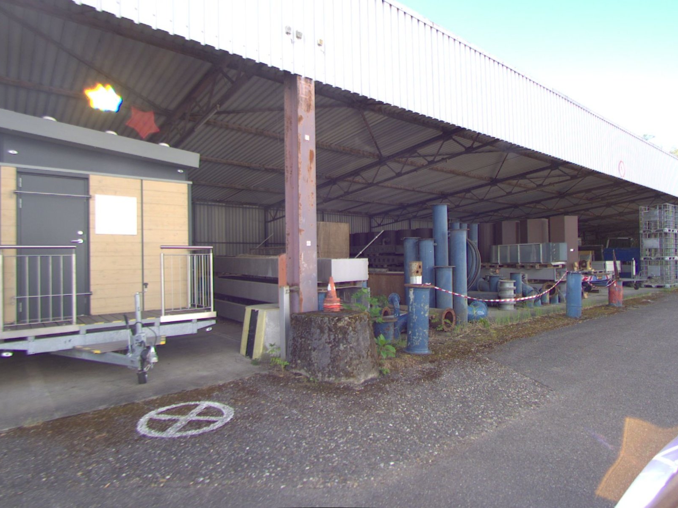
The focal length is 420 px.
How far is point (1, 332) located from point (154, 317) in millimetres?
1582

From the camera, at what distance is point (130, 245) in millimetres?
6258

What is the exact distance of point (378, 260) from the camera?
1940 centimetres

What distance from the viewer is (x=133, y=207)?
6.28 metres

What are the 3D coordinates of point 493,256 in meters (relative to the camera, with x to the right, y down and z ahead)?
(5.49, 0.10, 15.10)

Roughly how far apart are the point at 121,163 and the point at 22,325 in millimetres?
2537

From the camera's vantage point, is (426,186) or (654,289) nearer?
(654,289)

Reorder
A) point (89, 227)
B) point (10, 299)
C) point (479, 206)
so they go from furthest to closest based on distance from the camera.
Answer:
point (479, 206) → point (89, 227) → point (10, 299)

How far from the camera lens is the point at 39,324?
197 inches

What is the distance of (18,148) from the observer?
5.40 m

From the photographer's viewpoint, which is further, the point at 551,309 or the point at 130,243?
the point at 551,309

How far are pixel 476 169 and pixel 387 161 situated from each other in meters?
4.78

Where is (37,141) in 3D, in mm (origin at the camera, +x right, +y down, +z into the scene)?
(-4048, -1458, 5556)

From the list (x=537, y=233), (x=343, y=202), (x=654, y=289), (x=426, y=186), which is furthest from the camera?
(x=343, y=202)

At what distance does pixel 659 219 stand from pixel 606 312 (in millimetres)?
11746

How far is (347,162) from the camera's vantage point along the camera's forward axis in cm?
1603

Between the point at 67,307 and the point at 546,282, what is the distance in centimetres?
1173

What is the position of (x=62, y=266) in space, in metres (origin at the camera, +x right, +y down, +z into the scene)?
(-3.82, 0.16, 5.75)

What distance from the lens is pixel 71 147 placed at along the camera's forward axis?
5815mm

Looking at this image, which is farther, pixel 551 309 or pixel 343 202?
pixel 343 202

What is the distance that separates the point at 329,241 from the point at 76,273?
11.5 metres

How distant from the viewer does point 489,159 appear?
676 inches

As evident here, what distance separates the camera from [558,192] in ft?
84.2
